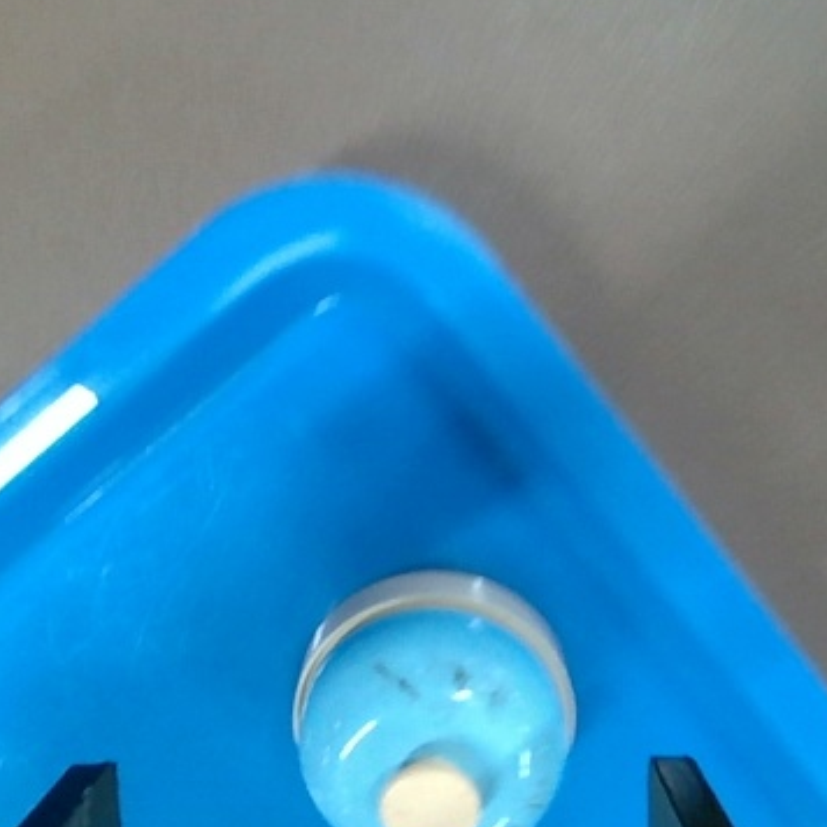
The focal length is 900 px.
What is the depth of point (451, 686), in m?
0.183
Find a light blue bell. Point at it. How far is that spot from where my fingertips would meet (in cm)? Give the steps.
Where the fingertips would meet: pixel (383, 777), depth ≈ 16.4 cm
Light blue bell: pixel (440, 714), depth ≈ 18.2 cm
Ahead = object depth − fingertip depth = 18.2 − 16.4 = 1.8 cm
Right of the fingertips ≈ 1.0 cm
Down from the fingertips ≈ -0.6 cm
Distance = √(ahead² + right² + down²) = √(1.8² + 1.0² + (-0.6)²) = 2.1 cm
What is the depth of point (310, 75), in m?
0.185
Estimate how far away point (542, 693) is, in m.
0.190
